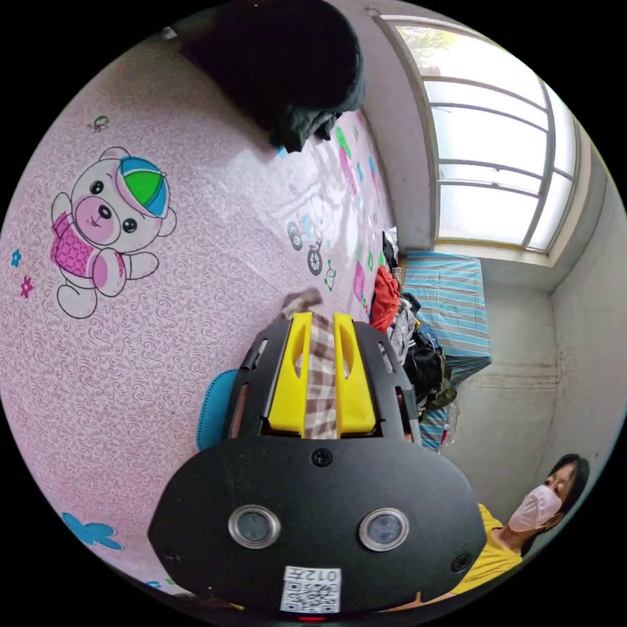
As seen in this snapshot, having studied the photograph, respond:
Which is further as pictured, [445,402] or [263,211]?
[445,402]

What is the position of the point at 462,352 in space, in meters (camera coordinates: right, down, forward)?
(1.504, 0.337, 1.497)

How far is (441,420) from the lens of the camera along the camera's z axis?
143.1cm

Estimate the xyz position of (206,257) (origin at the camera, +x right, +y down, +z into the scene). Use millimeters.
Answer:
(-125, -72, 184)

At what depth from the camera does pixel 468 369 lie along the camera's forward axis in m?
1.49

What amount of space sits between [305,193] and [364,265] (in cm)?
49.2

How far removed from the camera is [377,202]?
102.6cm

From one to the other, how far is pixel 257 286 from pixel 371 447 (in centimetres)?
25.2

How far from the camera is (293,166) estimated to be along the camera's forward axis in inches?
11.78

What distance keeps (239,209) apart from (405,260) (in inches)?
96.76

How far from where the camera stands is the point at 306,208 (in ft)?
1.17

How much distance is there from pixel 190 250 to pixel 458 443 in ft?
10.04

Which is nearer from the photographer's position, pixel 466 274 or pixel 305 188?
pixel 305 188

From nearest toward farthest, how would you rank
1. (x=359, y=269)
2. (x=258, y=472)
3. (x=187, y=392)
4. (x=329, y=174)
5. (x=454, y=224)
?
(x=258, y=472), (x=187, y=392), (x=329, y=174), (x=359, y=269), (x=454, y=224)

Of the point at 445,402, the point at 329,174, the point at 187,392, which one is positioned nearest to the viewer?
the point at 187,392

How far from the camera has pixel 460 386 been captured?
1.90m

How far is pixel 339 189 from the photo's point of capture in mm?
500

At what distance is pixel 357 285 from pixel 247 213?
528mm

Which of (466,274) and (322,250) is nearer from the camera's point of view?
(322,250)

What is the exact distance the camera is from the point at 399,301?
1.03 meters

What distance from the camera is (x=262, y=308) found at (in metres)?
0.27

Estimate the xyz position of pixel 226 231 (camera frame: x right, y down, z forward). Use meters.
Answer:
(-0.112, -0.111, 0.203)

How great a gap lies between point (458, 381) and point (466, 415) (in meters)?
0.77
